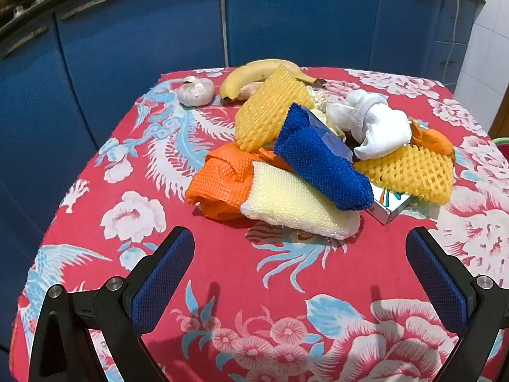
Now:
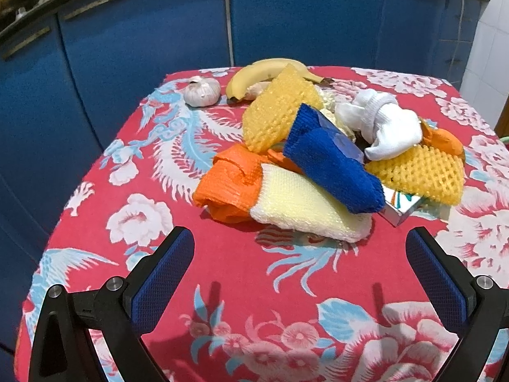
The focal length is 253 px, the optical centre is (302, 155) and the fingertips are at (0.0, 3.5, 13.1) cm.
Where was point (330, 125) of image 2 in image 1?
[320, 124]
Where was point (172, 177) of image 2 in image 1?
[166, 175]
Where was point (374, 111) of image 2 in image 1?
[364, 111]
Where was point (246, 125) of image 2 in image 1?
[239, 124]
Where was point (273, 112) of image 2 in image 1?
[265, 112]
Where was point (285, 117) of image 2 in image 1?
[276, 116]
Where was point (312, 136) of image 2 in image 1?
[301, 134]
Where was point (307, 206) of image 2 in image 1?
[296, 204]
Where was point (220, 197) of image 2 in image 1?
[211, 194]
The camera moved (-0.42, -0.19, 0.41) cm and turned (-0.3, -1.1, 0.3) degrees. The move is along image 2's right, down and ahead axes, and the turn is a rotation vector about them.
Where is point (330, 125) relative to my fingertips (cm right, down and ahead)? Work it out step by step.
In image 1: (320, 124)
Lens distortion: small
With the camera's turn undone = (320, 124) rotated by (0.3, 1.1, -0.3) degrees = (325, 122)
Disparity in x = 325 - 330 = -5 px, too small to triangulate
Depth by eye ≈ 17.9 cm
Right of the camera = (x - centre x) · depth / focal length = (330 - 302) · 17.9 / 253 = 2.0 cm
Down from the camera = (y - centre y) · depth / focal length = (125 - 155) · 17.9 / 253 = -2.1 cm
Offset = (right, down, depth) - fingertips = (2.0, -2.1, 17.9) - (0.0, 3.5, 13.1) = (2.0, -5.6, 4.8) cm
Between the fingers? no
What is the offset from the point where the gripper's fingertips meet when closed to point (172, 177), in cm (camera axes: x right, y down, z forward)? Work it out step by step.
In image 1: (166, 175)
Lens distortion: too large to triangulate
Depth by eye ≈ 23.0 cm
Right of the camera ≈ -13.0 cm
Down from the camera ≈ 2.2 cm
Offset = (right, down, depth) - fingertips = (-13.0, 2.2, 23.0) - (0.0, 3.5, 13.1) = (-13.0, -1.3, 9.9) cm
Between the fingers? no
